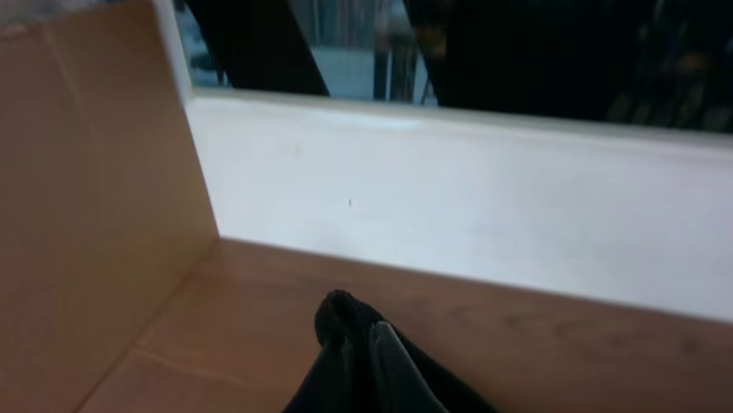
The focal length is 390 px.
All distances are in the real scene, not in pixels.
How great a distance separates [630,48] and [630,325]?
54.4cm

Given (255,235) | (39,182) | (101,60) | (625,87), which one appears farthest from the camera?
(255,235)

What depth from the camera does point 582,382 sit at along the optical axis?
2.280 ft

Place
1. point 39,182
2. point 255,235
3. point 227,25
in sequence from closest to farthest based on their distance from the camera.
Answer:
point 39,182 < point 227,25 < point 255,235

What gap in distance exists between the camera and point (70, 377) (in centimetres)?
62.2

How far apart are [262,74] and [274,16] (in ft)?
0.382

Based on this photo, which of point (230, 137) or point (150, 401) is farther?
point (230, 137)

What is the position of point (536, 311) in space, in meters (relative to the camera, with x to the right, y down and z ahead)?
(0.361, 0.223, 0.824)

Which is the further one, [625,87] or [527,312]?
[527,312]

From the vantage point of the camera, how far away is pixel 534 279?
0.861 metres

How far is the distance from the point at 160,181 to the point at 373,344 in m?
0.799

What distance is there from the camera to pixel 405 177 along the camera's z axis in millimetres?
790

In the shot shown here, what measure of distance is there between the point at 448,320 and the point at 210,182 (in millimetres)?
626

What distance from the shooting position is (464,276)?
2.958 ft

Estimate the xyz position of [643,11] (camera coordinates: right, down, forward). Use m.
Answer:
(0.418, -0.295, 0.581)

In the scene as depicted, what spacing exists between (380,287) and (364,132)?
35.0 centimetres

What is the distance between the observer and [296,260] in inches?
37.25

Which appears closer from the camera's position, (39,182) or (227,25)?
(39,182)

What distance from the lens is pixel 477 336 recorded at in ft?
2.532

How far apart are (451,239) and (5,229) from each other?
750mm

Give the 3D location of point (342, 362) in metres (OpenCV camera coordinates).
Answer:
(-0.005, 0.029, 0.071)

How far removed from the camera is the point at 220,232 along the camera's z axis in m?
1.005

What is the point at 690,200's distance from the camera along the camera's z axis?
68.5cm
